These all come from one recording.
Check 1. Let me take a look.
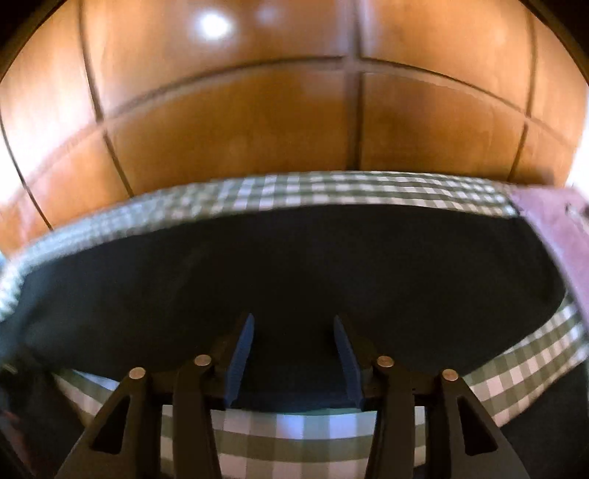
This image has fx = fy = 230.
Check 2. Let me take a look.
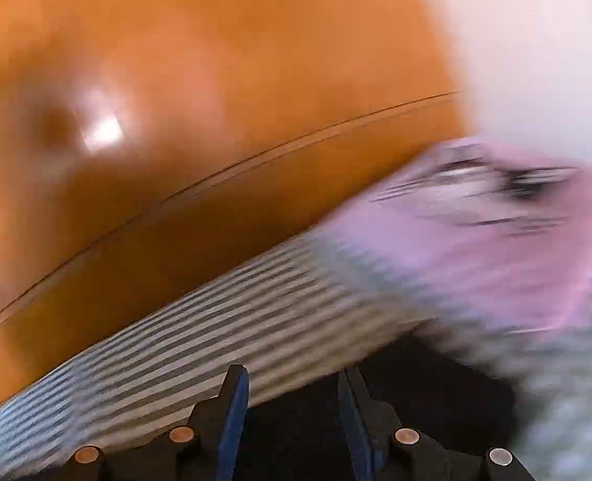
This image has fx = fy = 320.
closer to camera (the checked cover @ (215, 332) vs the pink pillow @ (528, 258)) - the pink pillow
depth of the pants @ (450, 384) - 20 cm
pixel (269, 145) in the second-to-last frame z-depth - 26 cm
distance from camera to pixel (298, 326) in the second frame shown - 32 cm
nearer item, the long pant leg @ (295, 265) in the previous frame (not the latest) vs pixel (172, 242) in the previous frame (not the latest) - the long pant leg @ (295, 265) in the previous frame (not the latest)
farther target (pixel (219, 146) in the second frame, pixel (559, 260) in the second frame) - pixel (219, 146) in the second frame
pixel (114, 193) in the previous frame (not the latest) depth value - 28 cm
